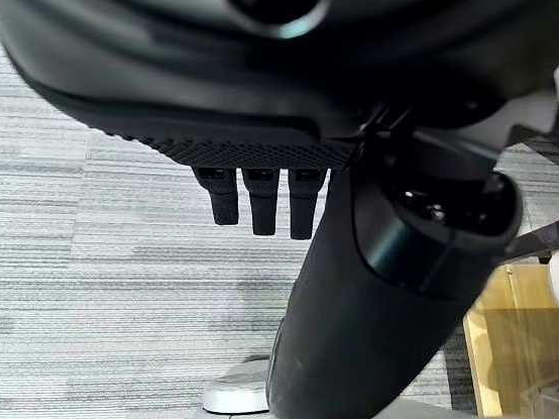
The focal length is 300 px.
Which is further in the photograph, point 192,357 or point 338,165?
point 192,357

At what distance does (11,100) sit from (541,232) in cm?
82.9

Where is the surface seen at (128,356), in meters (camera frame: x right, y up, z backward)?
(-0.231, -0.226, -0.473)

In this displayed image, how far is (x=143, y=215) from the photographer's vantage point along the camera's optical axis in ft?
1.759

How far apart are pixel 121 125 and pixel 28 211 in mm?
597

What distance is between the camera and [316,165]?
78mm

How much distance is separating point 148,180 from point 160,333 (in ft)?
0.856

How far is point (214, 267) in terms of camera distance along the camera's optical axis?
1.706 ft

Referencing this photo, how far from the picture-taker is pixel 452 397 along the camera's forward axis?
47.9cm

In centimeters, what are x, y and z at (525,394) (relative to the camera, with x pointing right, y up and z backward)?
(35.4, -26.6, -41.3)

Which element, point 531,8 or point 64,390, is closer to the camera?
point 531,8

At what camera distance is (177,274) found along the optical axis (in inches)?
20.17

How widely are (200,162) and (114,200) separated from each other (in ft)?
1.720

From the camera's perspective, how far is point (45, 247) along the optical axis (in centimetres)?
50.8

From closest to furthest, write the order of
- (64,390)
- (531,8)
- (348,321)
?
(531,8), (348,321), (64,390)

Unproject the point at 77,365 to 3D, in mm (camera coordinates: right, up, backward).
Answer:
(-304, -236, -466)

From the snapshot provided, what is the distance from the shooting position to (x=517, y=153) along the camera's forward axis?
24.95 inches

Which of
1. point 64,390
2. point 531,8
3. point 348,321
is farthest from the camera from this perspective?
point 64,390

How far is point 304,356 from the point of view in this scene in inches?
3.19

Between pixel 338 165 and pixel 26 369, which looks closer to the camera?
pixel 338 165

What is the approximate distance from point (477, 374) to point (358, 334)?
0.525m

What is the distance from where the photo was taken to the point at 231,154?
76 mm

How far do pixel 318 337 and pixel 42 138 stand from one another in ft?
2.149
